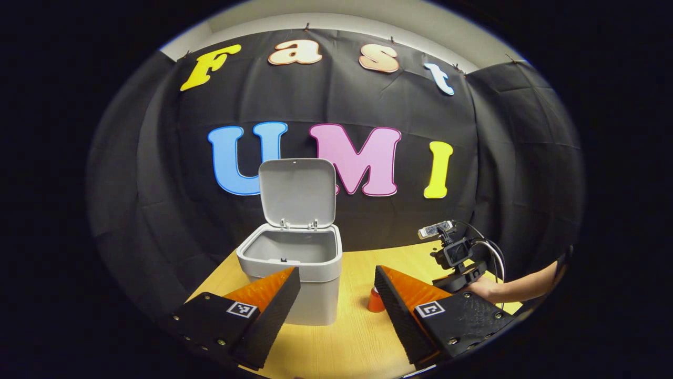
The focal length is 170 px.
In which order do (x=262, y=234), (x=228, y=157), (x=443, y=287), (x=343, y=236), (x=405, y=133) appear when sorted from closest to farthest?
(x=443, y=287) → (x=262, y=234) → (x=228, y=157) → (x=405, y=133) → (x=343, y=236)

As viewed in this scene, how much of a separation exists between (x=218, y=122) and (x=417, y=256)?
109.2 centimetres

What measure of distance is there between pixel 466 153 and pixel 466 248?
0.76m

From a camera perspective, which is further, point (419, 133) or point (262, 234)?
point (419, 133)

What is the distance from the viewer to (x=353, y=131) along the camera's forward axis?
59.0 cm

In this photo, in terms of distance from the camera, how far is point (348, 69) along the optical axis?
510mm

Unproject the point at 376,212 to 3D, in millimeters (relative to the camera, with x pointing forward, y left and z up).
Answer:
(716, -173, -88)

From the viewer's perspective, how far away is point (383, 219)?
2.420 ft

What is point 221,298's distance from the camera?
64 millimetres

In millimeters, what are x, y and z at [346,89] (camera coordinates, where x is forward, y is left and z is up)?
(537, -39, 469)

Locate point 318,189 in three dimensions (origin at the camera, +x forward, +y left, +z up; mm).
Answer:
(420, 45, 14)

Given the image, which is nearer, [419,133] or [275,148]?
[275,148]

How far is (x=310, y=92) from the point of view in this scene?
1.708ft

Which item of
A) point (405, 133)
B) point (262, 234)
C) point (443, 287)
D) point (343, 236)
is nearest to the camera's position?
point (443, 287)

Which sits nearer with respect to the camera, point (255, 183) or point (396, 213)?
point (255, 183)

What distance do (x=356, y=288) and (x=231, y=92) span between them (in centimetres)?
97.6

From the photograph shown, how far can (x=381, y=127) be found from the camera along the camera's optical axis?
0.60 meters

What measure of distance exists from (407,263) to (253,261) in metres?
0.65

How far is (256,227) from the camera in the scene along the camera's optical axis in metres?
0.66

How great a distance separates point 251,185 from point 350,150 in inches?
15.99

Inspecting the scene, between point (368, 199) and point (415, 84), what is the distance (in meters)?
0.67

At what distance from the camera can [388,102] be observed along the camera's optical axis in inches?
22.68

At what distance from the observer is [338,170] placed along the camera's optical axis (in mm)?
625
